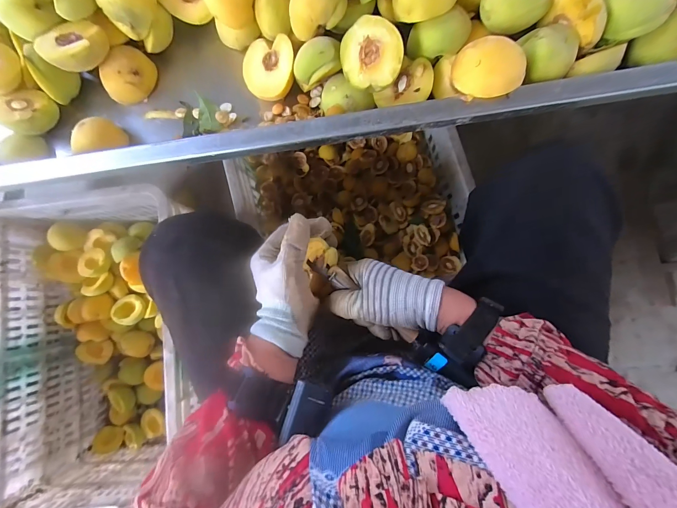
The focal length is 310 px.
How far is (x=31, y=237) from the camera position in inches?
25.04

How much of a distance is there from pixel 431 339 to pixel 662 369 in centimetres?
75.1

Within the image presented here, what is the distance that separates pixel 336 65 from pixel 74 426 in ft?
2.896

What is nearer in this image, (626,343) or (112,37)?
(112,37)

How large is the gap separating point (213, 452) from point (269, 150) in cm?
26.9

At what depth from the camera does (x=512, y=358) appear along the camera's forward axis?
26.5 cm

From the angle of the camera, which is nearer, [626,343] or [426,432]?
[426,432]

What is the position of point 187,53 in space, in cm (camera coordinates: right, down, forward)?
(-18.8, -25.0, 39.1)

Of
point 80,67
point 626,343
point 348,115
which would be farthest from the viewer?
point 626,343

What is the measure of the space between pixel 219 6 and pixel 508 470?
45.3cm

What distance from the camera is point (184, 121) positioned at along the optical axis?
36.7 cm

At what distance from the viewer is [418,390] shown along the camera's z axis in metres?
0.291

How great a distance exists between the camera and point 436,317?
0.944 ft

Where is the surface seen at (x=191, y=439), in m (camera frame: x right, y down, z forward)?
(-0.122, 0.154, 0.261)

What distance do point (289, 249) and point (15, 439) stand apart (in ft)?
2.266

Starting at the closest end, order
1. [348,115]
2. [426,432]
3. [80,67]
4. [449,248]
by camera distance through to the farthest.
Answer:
[426,432]
[348,115]
[80,67]
[449,248]

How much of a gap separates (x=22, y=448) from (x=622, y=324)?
1.232m

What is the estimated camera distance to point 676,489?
13.8 centimetres

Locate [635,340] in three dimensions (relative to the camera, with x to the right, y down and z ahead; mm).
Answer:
(666, 194, 704)

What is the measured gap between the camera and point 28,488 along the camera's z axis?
0.576 m

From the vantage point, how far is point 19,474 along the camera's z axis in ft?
1.852

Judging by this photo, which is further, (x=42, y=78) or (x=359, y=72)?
(x=42, y=78)

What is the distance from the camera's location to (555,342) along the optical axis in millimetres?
267
